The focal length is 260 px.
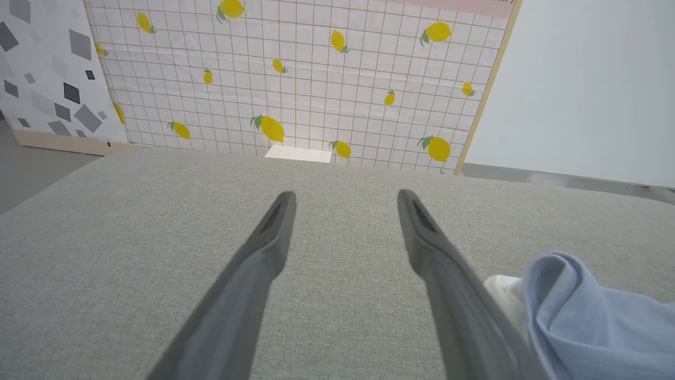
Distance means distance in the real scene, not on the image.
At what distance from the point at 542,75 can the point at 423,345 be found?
1.10 metres

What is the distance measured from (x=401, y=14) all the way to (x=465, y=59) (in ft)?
0.75

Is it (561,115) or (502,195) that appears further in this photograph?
(561,115)

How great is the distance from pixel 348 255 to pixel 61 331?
0.22 meters

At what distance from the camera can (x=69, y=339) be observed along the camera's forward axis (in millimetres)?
161

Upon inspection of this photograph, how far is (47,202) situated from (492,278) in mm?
493

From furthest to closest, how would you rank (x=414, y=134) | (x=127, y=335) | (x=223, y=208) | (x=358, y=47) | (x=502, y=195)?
(x=414, y=134)
(x=358, y=47)
(x=502, y=195)
(x=223, y=208)
(x=127, y=335)

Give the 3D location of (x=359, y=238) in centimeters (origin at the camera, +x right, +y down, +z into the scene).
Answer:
(2.4, 6.0, 26.5)

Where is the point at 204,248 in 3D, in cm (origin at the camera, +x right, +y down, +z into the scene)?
(-12.3, 6.4, 23.9)

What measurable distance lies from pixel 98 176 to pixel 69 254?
0.17 meters

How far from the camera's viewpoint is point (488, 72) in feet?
2.49

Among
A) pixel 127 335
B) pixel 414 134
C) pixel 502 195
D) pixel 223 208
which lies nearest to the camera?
pixel 127 335

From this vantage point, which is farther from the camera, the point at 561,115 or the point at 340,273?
the point at 561,115

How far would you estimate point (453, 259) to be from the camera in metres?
0.08

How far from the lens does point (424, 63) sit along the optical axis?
75.7cm

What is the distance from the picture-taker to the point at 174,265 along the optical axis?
22.0 cm

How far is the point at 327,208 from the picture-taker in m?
0.30

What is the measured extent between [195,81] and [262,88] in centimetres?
22.4

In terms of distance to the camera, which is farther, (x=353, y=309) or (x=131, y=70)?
(x=131, y=70)

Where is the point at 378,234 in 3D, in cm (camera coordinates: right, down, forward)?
(4.6, 5.7, 27.3)

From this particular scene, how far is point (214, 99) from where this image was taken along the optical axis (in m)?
0.86

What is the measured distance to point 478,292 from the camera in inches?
2.58

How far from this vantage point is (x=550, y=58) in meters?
0.86
